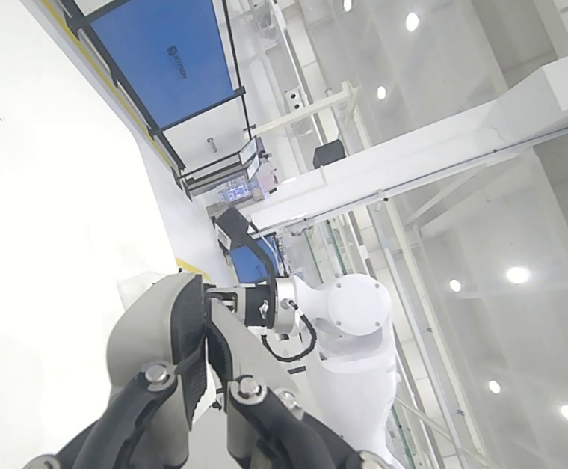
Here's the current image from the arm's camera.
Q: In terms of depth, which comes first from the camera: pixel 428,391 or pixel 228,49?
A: Pixel 228,49
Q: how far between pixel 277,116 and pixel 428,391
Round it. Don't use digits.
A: Four hundred one centimetres
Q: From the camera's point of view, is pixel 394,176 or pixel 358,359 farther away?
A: Pixel 394,176
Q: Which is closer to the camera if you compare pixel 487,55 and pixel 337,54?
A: Pixel 487,55
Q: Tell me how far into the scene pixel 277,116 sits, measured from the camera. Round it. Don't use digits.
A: Four hundred seventy-five centimetres
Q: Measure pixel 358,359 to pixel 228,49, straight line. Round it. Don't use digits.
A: Two hundred thirty-eight centimetres
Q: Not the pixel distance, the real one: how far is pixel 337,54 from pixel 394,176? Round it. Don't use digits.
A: Two hundred thirty centimetres
